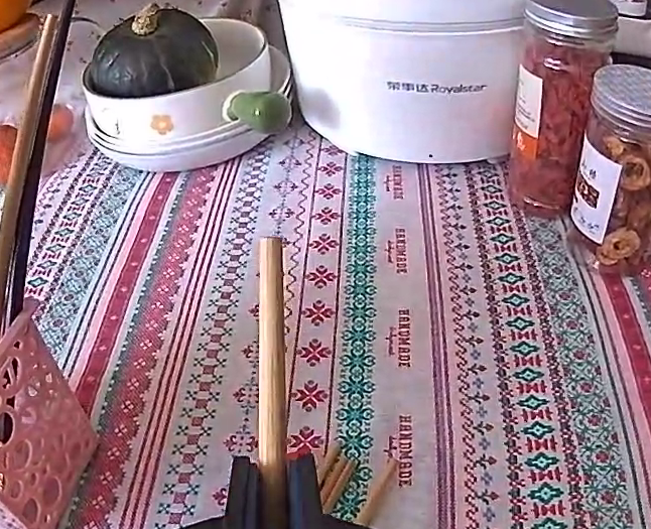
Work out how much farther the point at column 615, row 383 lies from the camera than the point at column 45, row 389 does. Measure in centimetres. 5.1 centimeters
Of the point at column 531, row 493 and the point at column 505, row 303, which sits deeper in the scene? the point at column 505, row 303
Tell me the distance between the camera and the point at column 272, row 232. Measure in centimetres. 41.4 centimeters
